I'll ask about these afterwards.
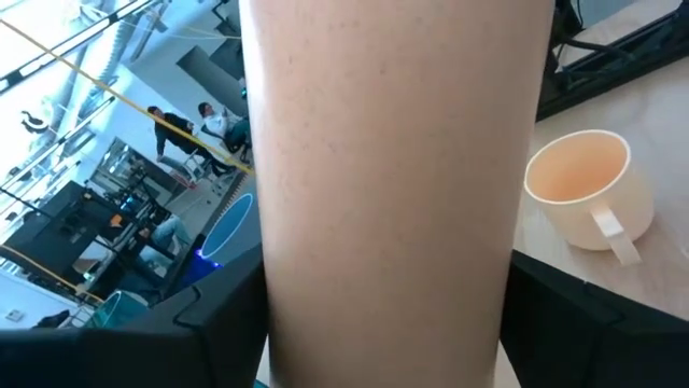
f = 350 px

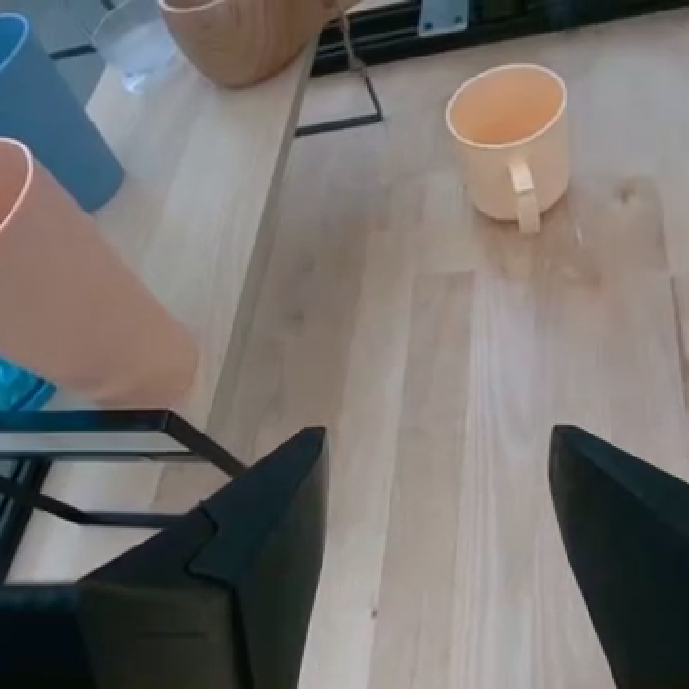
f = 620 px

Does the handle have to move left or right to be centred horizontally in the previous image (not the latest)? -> left
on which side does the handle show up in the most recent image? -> right
